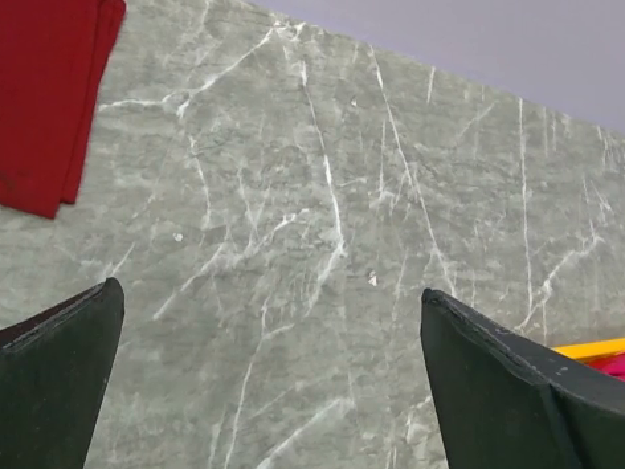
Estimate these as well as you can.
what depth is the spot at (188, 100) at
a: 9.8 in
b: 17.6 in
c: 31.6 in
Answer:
b
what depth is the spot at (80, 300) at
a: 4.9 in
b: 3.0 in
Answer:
a
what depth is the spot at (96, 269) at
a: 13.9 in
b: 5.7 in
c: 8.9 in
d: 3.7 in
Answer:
a
